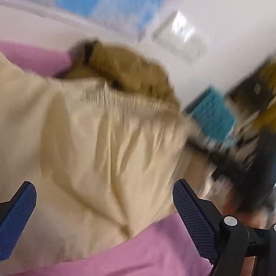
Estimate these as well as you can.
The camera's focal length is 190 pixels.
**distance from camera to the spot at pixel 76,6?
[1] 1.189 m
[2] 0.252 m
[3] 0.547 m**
2

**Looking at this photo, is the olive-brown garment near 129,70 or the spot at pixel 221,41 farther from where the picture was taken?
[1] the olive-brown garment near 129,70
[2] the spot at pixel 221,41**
2

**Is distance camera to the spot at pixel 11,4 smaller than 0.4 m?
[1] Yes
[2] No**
1

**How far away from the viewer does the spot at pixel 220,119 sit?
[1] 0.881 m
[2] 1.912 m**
1

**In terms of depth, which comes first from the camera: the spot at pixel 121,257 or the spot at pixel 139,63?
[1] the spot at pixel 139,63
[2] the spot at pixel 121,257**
2

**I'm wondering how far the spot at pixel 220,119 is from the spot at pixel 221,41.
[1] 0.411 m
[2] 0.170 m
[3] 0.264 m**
1

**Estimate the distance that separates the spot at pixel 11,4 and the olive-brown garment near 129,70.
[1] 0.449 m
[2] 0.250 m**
2

